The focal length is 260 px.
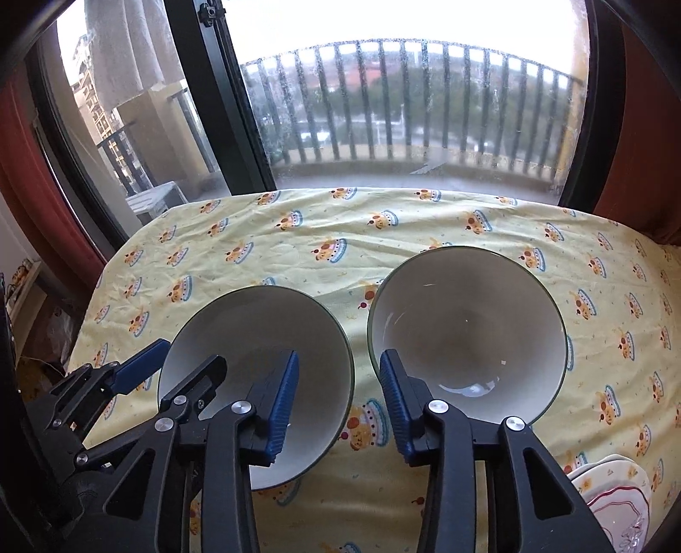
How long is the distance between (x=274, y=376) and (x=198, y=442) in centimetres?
4.1

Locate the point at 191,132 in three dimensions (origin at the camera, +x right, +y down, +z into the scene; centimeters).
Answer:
(-124.4, -134.2, 165.8)

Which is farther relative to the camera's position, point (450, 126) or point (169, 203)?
point (169, 203)

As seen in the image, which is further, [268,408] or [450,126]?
[450,126]

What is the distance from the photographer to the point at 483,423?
0.070 meters

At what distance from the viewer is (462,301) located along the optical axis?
6.52 inches

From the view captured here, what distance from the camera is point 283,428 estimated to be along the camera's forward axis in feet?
0.260

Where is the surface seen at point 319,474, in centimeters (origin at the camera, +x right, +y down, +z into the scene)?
(-1.4, 12.2, 14.6)

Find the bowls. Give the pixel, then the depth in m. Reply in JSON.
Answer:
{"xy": [468, 328], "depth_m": 0.163}

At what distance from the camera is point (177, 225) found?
1.180ft

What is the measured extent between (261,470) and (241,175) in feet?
1.740

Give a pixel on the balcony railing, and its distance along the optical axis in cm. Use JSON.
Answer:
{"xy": [409, 98], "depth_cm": 35.3}

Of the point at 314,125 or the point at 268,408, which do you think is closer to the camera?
the point at 268,408

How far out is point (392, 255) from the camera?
253 mm

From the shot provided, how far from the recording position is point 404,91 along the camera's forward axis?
34.5 cm

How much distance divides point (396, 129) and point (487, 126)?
17.2 cm

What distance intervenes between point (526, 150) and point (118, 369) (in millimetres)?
636

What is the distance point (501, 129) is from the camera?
1.124ft

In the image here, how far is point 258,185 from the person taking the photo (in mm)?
521
